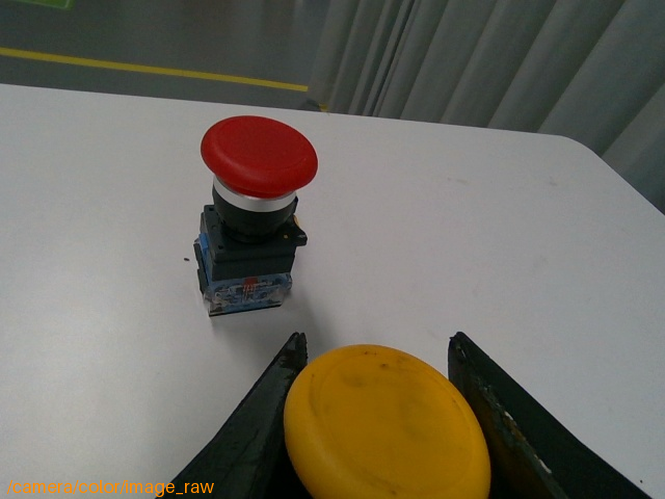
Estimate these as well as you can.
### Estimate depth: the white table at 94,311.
15.7 cm

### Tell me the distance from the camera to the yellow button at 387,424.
6.9 cm

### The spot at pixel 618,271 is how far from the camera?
28.0 cm

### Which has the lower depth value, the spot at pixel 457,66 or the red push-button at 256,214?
the red push-button at 256,214

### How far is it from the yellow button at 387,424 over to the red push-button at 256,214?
8.4 cm

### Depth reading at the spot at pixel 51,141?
21.3 cm

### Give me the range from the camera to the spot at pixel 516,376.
19.3 cm

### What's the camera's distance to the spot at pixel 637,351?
23.0 cm

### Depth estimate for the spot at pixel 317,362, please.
8.0 cm

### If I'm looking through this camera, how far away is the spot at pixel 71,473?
12.1 cm

